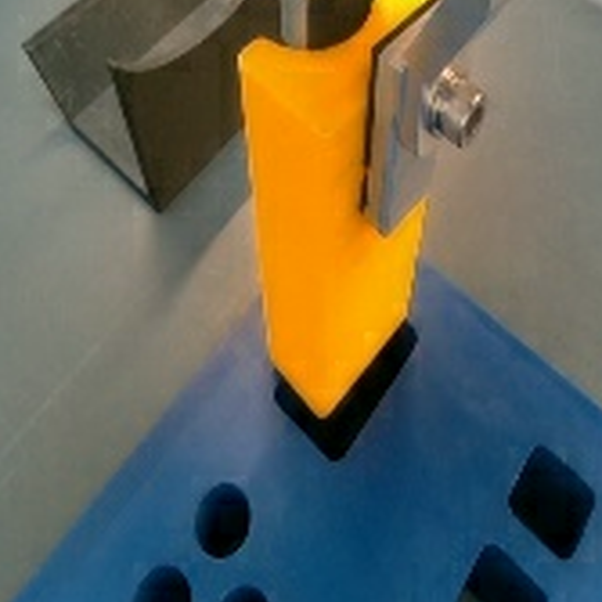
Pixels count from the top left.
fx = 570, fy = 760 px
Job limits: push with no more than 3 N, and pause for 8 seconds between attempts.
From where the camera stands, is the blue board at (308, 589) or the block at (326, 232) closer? block
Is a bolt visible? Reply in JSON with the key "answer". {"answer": "yes"}
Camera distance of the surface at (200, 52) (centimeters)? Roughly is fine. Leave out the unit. 28
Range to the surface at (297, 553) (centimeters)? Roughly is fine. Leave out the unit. 18
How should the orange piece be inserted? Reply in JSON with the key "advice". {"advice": "Line its corners up with the opening, then lower it gently and stop if it catches."}
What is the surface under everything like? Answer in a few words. A plain grey surface
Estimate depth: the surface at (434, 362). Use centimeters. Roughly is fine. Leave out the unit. 21
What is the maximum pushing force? The maximum pushing force is 3 N.
